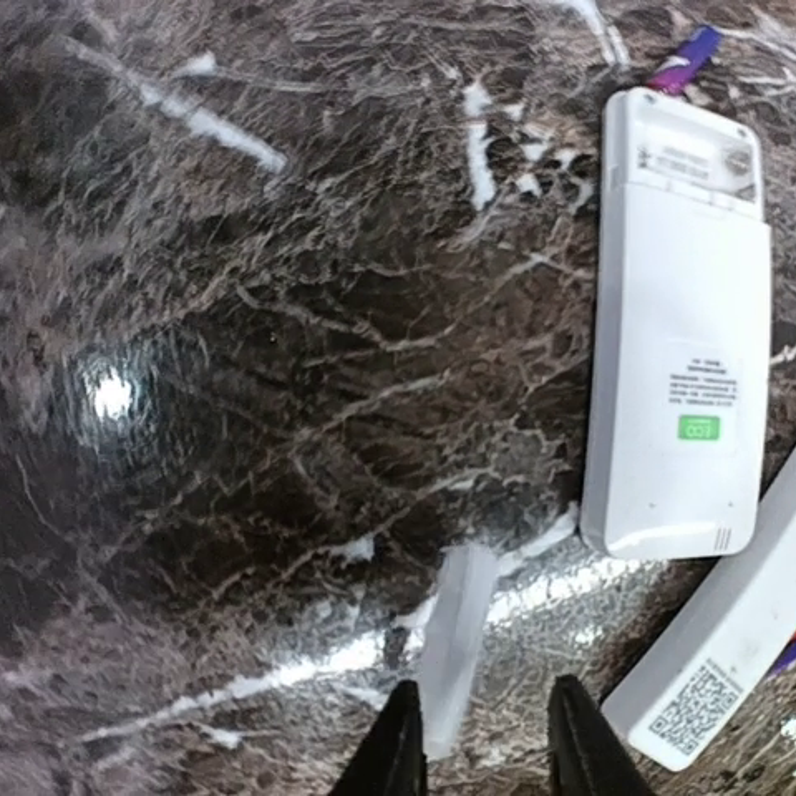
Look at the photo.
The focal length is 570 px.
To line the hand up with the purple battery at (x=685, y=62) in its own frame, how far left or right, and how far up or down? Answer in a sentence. Go 66 millimetres right and 125 millimetres up.
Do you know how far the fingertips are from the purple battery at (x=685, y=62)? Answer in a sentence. I'd put it at 188 millimetres.
